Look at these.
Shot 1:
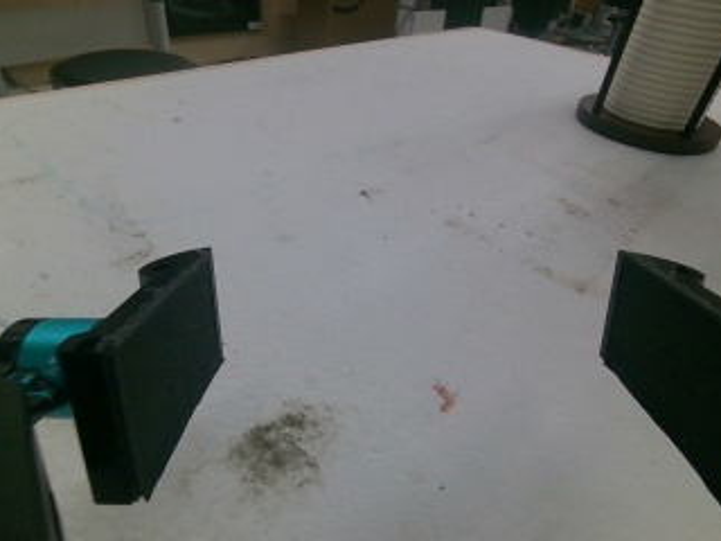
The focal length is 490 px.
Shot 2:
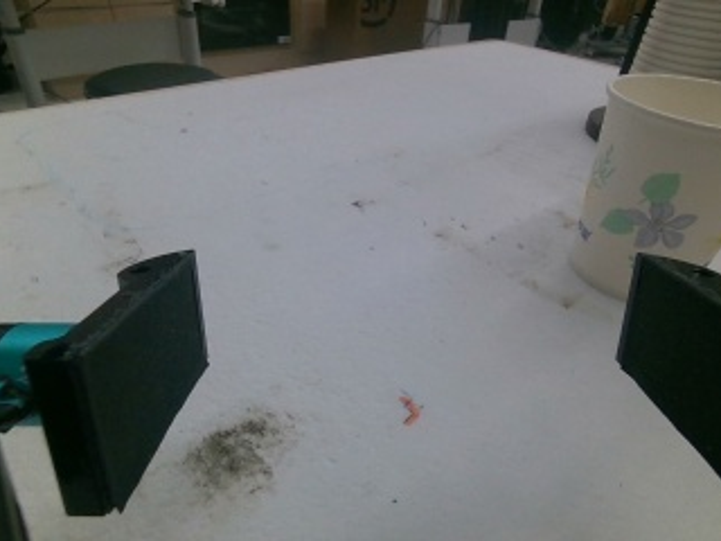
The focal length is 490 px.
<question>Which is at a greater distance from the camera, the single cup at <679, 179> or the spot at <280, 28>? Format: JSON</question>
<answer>{"answer": "spot at <280, 28>"}</answer>
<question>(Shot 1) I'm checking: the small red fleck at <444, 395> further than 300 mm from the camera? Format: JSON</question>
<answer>{"answer": false}</answer>
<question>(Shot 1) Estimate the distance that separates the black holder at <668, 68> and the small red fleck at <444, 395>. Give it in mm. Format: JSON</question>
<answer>{"answer_mm": 316}</answer>
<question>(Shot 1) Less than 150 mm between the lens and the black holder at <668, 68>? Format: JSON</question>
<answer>{"answer": false}</answer>
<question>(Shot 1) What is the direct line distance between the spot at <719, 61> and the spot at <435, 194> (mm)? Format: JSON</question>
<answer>{"answer_mm": 232}</answer>
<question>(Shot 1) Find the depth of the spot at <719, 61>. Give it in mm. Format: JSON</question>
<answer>{"answer_mm": 326}</answer>
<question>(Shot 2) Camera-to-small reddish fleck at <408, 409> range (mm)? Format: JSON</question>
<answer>{"answer_mm": 156}</answer>
